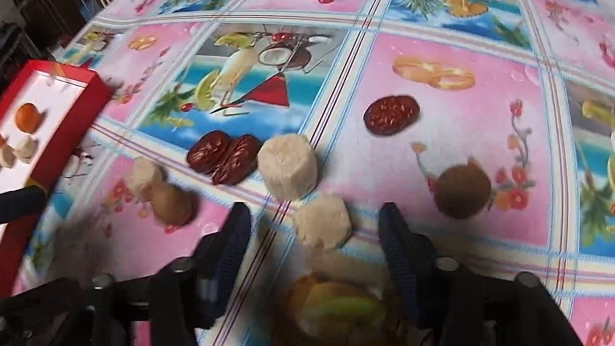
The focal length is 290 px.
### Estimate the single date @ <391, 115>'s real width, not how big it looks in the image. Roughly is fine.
2 cm.

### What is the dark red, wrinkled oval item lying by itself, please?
It looks like a dried red date.

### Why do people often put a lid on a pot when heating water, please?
A lid keeps heat in, so the water boils sooner.

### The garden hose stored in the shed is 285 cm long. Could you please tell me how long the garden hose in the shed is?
285 cm

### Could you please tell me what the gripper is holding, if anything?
The gripper doesn't appear to be holding anything, though a pale, chunky piece sits between its open fingers.

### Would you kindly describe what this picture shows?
Black gripper fingers reach over a colourful patterned tablecloth with dried red dates, pale chunky pieces and round brown items on it, and part of a red-edged white box at the left.

